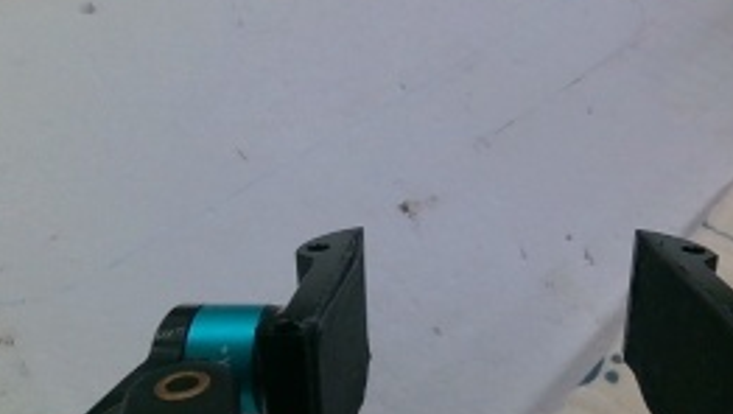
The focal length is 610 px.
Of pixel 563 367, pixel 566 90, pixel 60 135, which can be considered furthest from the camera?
pixel 566 90

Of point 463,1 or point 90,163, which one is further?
point 463,1

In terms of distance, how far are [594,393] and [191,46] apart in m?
0.192

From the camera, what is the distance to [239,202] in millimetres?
196

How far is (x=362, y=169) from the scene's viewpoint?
0.675ft

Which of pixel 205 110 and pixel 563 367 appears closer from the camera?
pixel 563 367

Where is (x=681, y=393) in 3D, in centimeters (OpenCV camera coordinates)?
(4.5, 2.6, 8.0)

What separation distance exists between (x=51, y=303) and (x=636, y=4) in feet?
0.859

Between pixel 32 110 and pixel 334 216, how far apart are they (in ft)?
0.363

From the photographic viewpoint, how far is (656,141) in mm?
217

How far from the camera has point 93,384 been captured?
0.518ft

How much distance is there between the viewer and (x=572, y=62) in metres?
0.245

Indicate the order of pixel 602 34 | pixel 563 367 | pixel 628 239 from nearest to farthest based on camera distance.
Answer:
pixel 563 367 → pixel 628 239 → pixel 602 34

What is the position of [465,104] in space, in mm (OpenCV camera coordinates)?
(37, -38, 227)

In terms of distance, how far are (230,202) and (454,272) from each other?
73mm

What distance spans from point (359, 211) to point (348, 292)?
10.5 cm

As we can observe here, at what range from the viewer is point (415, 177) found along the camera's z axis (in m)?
0.204

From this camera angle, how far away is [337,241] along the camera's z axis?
0.325ft

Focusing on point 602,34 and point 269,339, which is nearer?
point 269,339

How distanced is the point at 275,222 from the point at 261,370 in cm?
11.7

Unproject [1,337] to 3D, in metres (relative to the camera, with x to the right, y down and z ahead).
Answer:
(-0.094, 0.034, 0.166)

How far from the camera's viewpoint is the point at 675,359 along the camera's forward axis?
3.22 inches

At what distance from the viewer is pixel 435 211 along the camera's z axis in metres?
0.195
